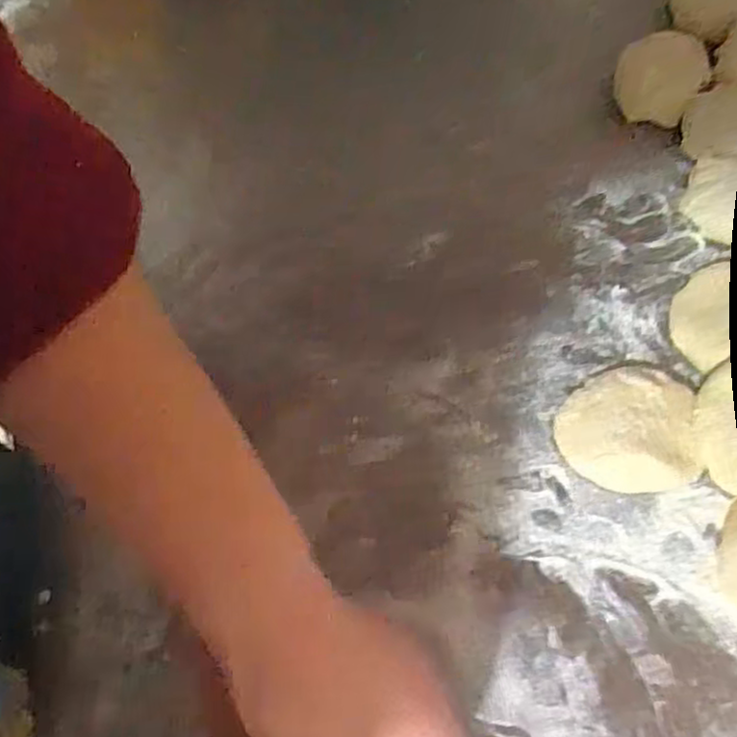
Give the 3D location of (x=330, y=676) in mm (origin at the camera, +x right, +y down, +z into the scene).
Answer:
(-13, 109, 257)

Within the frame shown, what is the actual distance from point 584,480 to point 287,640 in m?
0.188

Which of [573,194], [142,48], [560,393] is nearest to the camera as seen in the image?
[560,393]

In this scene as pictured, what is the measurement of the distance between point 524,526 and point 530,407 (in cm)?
6.4

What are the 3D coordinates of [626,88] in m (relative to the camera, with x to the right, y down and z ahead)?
(0.155, -0.169, 0.439)

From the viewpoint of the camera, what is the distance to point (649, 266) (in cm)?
41.7

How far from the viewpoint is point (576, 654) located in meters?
0.344

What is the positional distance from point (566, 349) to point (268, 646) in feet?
0.764

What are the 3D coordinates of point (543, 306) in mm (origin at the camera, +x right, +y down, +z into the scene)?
(99, -35, 413)

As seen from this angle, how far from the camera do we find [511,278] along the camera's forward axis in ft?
1.390

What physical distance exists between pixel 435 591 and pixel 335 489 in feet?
0.235

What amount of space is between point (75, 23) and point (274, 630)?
435 millimetres

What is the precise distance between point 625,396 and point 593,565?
0.086 metres

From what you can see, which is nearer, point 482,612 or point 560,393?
point 482,612

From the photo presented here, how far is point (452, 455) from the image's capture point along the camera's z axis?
38.5 cm

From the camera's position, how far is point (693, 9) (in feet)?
1.482

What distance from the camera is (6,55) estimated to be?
243 mm

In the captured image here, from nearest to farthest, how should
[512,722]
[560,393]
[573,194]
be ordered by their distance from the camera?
[512,722] → [560,393] → [573,194]

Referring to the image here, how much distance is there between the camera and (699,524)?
0.365 metres

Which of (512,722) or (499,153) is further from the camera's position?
(499,153)

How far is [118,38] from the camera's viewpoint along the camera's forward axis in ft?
1.640

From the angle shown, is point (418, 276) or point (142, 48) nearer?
point (418, 276)

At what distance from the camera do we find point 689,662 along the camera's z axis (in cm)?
34.1
